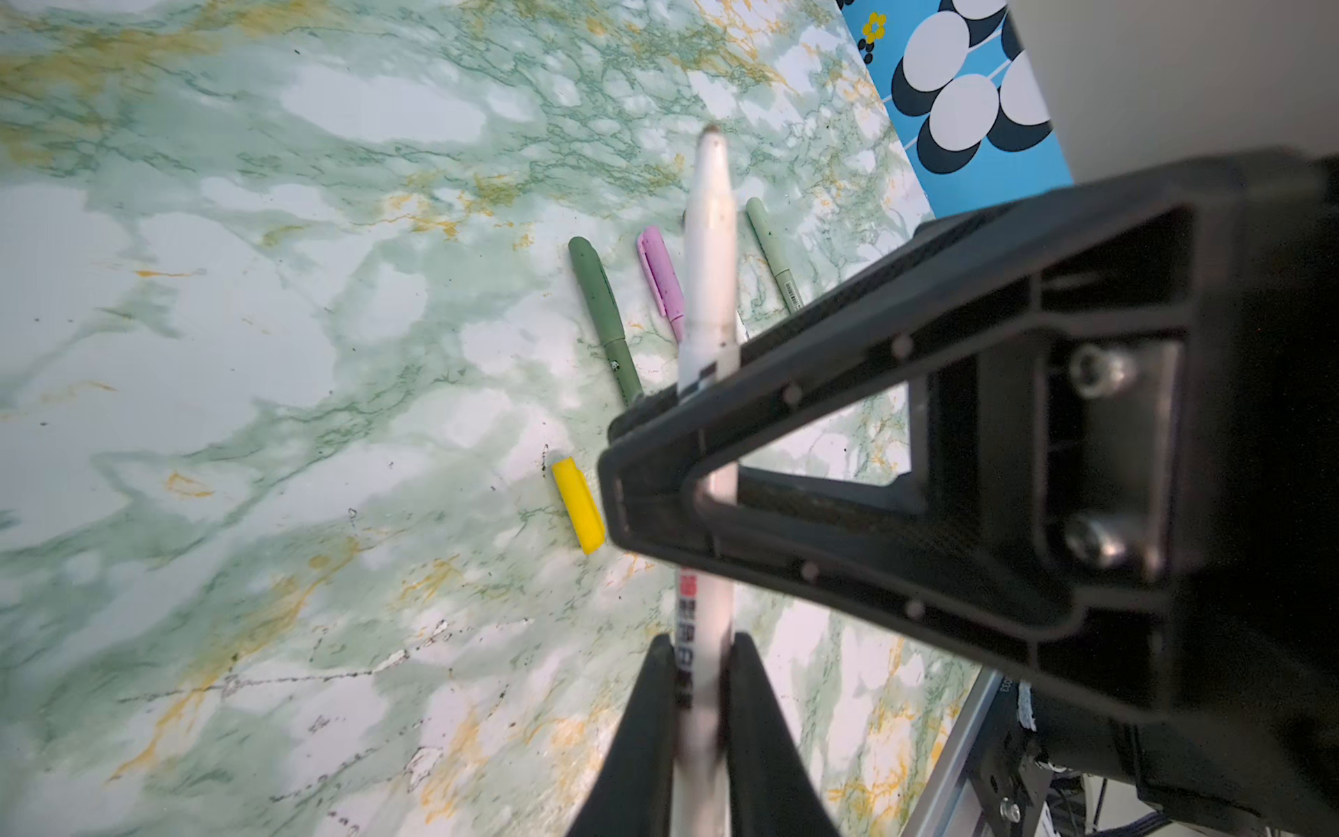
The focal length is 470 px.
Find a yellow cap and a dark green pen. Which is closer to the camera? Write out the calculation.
Yellow cap: at (574, 489), depth ≈ 21.7 cm
Dark green pen: at (588, 266), depth ≈ 25.4 cm
Compare the depths: 21.7 < 25.4
Closer to the camera: yellow cap
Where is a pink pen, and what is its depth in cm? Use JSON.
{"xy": [657, 268], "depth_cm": 28.4}
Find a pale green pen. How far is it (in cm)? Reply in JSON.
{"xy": [774, 251], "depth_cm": 35.5}
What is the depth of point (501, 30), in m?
0.278
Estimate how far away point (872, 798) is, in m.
0.274
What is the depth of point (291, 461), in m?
0.171
